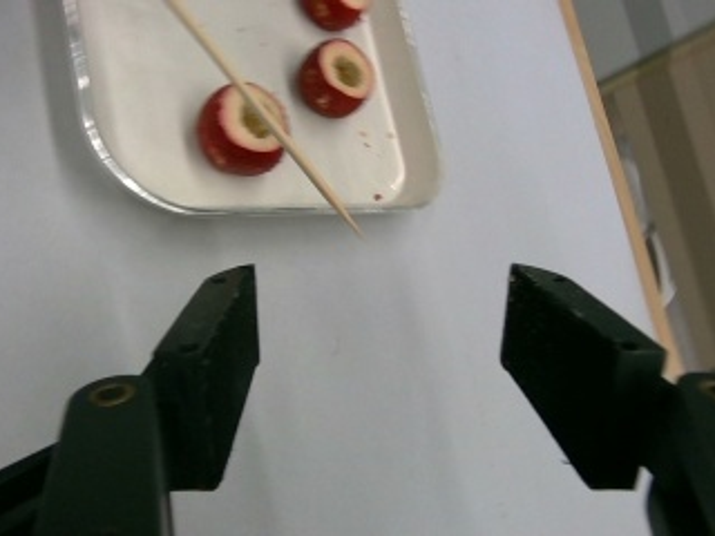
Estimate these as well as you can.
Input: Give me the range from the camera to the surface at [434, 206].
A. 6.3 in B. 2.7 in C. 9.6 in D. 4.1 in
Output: C. 9.6 in
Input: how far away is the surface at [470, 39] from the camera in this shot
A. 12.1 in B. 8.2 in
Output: A. 12.1 in
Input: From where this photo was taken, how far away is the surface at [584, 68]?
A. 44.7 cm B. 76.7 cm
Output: A. 44.7 cm
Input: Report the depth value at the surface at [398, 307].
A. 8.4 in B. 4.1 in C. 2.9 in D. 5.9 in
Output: A. 8.4 in
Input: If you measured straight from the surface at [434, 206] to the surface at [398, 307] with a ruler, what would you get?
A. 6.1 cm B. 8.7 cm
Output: A. 6.1 cm
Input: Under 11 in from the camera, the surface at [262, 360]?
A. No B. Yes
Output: B. Yes
